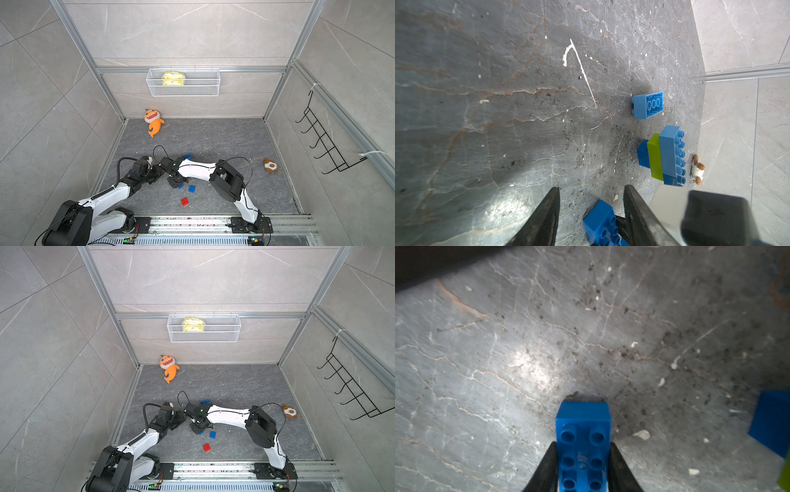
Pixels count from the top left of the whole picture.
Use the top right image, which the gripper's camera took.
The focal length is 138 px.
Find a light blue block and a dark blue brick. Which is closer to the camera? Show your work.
Light blue block: pixel (666, 153), depth ≈ 19.4 cm
Dark blue brick: pixel (600, 222), depth ≈ 15.2 cm
Comparison: 15.2 < 19.4
Answer: dark blue brick
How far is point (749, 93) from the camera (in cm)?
62.5
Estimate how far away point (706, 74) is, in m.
0.723
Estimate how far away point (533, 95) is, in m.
0.108
